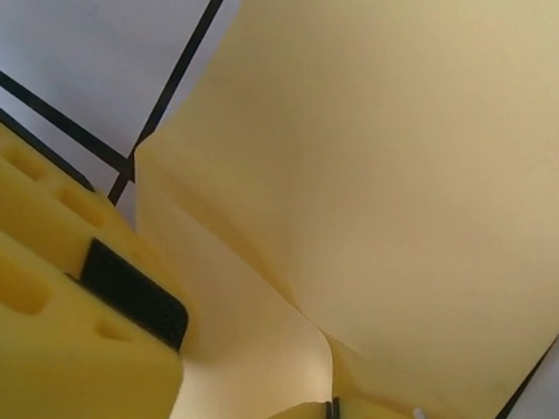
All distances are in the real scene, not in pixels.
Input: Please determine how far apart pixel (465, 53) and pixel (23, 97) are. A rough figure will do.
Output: 0.13 meters.
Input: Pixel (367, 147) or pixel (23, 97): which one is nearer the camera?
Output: Pixel (367, 147).
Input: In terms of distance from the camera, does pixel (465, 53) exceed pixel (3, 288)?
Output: Yes.
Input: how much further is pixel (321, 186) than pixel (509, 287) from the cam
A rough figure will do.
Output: 0.02 meters.
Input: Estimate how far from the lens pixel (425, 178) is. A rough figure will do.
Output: 0.09 meters.
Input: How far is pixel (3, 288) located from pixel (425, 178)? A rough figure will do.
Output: 0.07 meters.
